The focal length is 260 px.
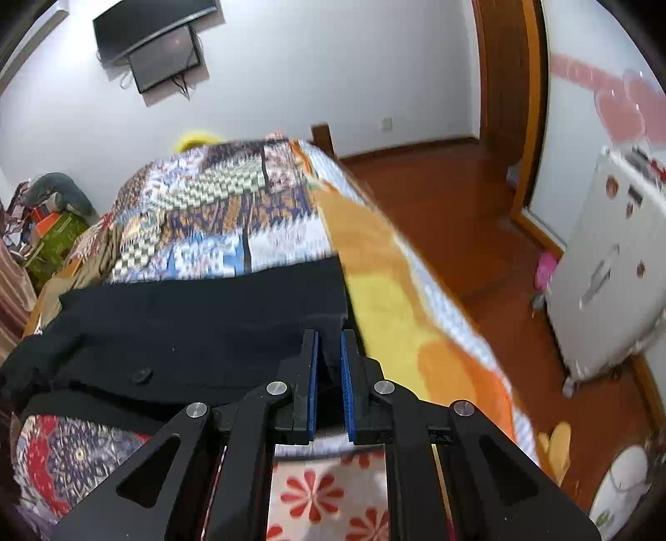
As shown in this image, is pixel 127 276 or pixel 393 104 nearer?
pixel 127 276

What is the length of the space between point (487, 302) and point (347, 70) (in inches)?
58.26

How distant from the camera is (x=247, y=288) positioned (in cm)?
24.2

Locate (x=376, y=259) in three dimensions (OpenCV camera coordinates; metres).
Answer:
(0.059, -0.020, 0.295)

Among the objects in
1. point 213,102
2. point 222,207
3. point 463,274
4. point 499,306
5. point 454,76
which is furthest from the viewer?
point 454,76

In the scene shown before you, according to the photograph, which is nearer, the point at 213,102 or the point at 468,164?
the point at 213,102

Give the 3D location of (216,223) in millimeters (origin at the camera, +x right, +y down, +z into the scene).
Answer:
(-174, -84, 381)

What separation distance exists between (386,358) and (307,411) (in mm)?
143

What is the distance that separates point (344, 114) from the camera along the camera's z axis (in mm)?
1416

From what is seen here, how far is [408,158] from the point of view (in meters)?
1.623

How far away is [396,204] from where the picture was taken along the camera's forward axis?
4.107ft

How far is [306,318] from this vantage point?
0.206m

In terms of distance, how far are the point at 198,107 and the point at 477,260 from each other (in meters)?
1.647

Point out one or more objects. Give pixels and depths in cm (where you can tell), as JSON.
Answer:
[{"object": "wooden floor", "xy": [458, 217], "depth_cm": 112.1}, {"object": "pants", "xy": [142, 375], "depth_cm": 16.5}, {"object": "white appliance", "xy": [608, 275]}]

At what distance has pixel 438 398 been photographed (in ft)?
0.555

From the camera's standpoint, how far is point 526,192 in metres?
0.844

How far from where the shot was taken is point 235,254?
0.313 m

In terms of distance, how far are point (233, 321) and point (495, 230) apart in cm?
122.0
